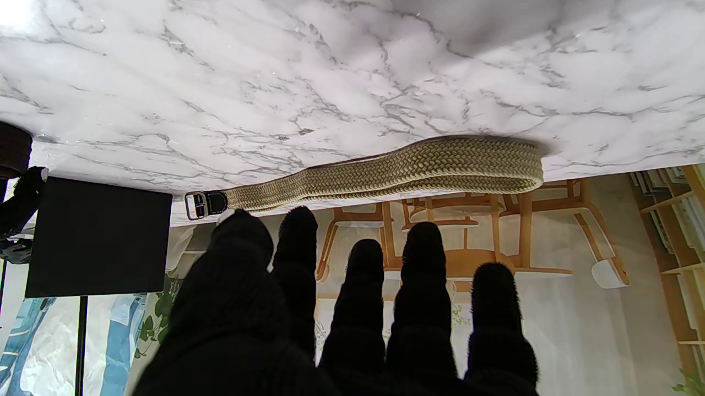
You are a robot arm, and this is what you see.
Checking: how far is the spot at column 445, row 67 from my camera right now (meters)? 0.163
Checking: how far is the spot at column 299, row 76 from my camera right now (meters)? 0.171
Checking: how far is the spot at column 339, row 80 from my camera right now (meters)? 0.176
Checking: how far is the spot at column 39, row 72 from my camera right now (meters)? 0.165
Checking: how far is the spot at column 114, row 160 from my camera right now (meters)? 0.309
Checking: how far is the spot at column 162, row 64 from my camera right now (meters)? 0.161
